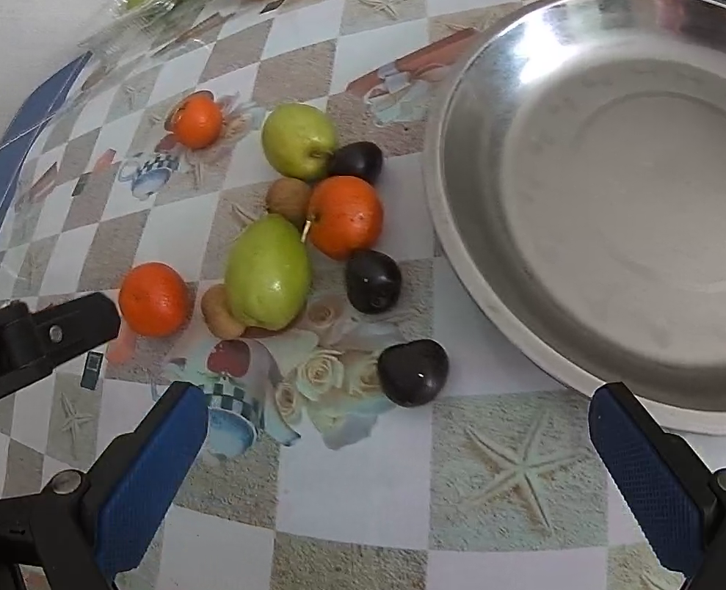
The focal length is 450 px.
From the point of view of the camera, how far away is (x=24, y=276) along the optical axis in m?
0.34

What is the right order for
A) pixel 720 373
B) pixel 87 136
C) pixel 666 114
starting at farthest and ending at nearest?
pixel 87 136 → pixel 666 114 → pixel 720 373

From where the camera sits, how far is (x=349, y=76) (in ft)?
0.87

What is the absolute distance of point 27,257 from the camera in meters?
0.35

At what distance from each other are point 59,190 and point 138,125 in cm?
11.5

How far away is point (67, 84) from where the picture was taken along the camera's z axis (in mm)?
520

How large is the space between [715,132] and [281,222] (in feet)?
0.72

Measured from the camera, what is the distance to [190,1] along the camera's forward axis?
45.2 cm

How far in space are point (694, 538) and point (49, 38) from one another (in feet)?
2.94

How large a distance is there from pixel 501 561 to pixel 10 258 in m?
0.50

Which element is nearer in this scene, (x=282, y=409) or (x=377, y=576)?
(x=377, y=576)

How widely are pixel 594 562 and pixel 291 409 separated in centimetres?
13.9

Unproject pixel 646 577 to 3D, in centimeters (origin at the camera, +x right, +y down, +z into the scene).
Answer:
(9.7, 10.5, 11.4)

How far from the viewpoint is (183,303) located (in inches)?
8.86

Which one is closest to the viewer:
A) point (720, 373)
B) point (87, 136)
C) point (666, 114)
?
point (720, 373)

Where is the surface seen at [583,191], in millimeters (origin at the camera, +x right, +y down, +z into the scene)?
(98, -45, 180)

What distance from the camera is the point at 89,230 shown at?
0.32 metres

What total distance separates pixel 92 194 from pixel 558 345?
14.81 inches

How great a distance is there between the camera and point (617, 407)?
0.09 m

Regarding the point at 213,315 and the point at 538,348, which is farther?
the point at 213,315

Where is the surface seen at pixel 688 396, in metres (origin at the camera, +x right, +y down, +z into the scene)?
(0.107, 0.037, 0.119)

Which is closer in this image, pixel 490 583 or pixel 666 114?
pixel 490 583

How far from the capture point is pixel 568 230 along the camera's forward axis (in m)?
0.18
